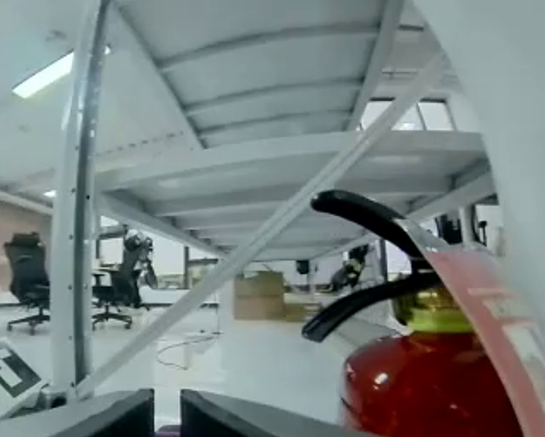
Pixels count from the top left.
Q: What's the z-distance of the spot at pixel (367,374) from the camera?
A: approx. 13.9 centimeters
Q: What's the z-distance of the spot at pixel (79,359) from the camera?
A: approx. 20.8 centimeters
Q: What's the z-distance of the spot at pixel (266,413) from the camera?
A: approx. 7.7 centimeters
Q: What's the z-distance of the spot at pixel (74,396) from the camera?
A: approx. 18.4 centimeters
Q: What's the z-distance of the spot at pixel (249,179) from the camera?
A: approx. 43.0 centimeters
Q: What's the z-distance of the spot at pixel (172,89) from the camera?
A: approx. 69.5 centimeters
